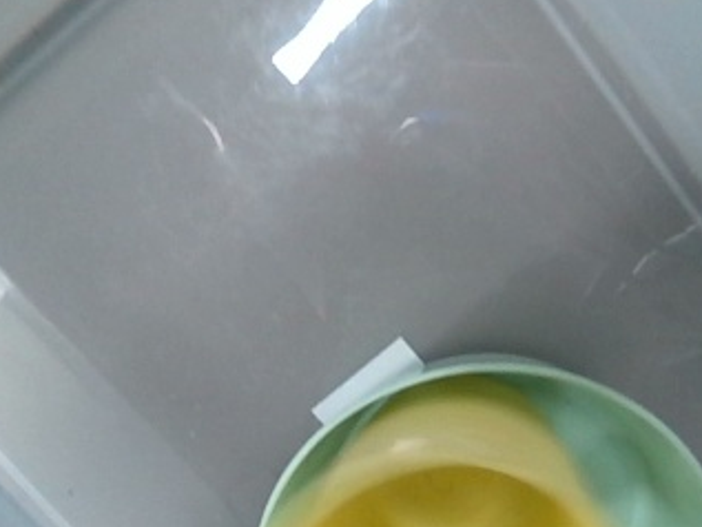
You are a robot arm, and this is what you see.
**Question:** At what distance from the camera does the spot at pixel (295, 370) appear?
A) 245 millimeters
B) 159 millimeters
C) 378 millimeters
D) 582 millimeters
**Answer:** A)

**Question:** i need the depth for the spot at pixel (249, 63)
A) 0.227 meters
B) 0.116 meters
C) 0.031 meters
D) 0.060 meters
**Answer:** A)

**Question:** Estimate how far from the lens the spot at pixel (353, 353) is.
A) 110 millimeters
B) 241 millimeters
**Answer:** B)

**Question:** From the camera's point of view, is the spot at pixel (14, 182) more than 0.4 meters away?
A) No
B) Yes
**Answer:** A)

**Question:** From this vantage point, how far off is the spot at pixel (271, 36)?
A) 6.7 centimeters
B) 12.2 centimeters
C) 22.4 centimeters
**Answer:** C)

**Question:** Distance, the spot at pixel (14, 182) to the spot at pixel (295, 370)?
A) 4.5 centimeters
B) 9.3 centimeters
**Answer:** B)

